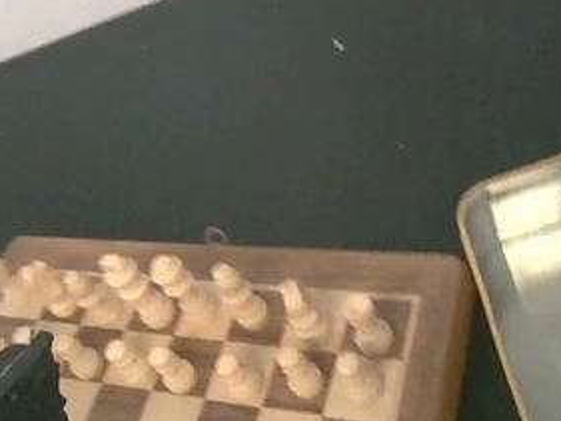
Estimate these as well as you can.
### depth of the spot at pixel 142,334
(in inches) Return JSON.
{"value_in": 16.5}

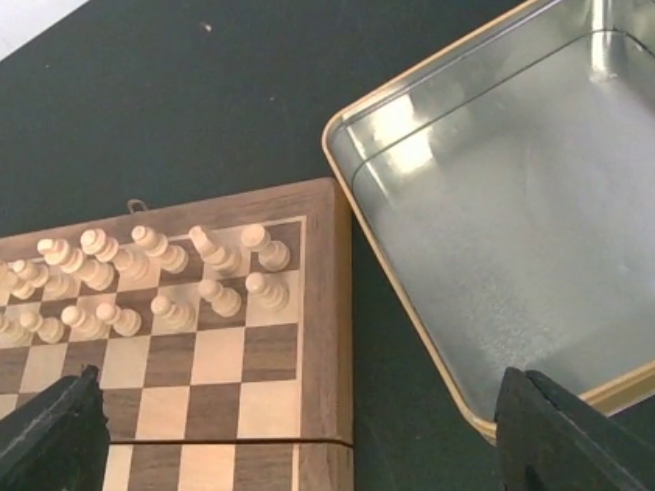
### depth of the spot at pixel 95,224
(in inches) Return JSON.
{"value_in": 15.9}

